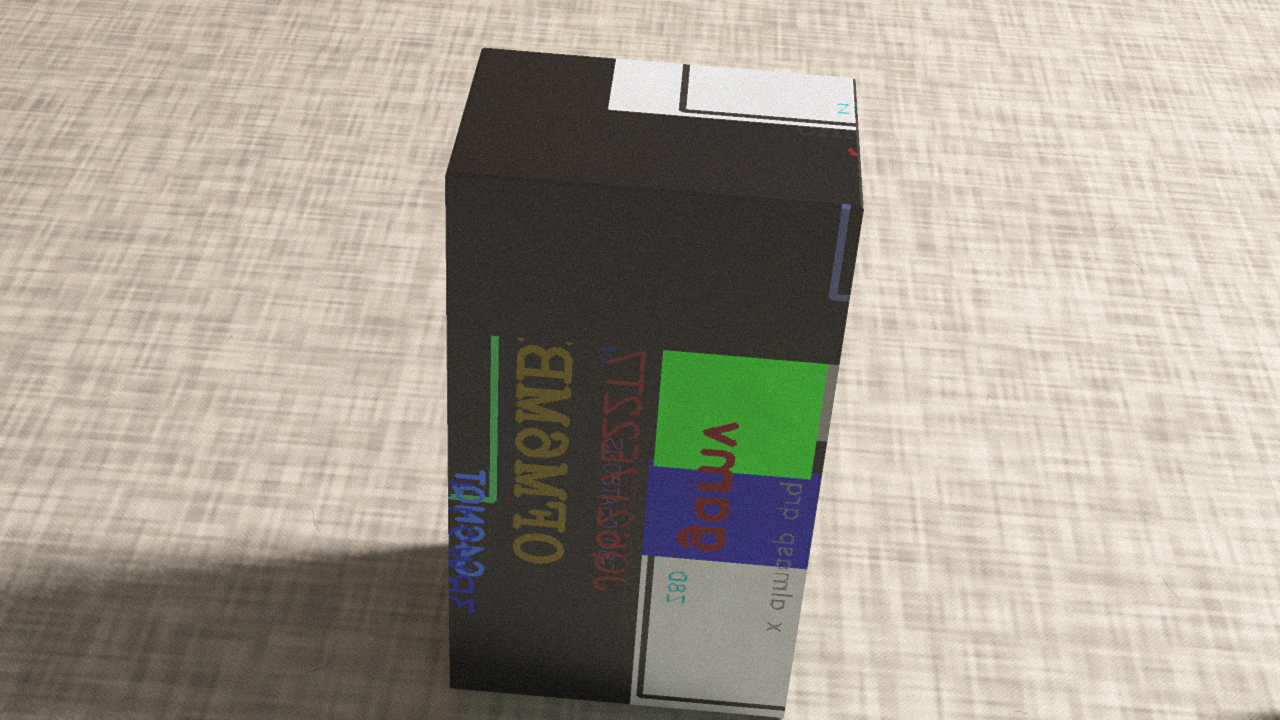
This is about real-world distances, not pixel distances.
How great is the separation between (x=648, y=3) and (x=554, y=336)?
1.445 feet

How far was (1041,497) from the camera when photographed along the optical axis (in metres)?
0.57

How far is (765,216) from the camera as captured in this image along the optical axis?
0.39 metres

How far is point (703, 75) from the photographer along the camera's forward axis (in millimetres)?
432

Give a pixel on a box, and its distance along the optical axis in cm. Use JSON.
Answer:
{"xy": [641, 372], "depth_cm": 42.0}

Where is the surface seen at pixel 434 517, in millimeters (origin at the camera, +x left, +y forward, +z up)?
(62, 544, -47)

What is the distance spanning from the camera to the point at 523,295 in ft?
1.34

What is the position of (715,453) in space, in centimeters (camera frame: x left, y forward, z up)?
(-1.8, 43.3, -2.2)

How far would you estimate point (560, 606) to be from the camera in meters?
0.47

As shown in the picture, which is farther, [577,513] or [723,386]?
[577,513]

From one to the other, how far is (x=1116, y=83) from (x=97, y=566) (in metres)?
0.49

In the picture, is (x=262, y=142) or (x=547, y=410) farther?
(x=262, y=142)

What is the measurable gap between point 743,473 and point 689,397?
1.04 inches

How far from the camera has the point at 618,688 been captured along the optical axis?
48.5cm

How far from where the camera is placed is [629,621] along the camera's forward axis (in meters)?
0.47

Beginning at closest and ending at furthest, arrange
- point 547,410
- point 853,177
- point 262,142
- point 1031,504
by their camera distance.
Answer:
point 853,177
point 547,410
point 1031,504
point 262,142

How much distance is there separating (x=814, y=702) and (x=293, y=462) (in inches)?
7.08

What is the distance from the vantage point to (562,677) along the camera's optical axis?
1.588 ft
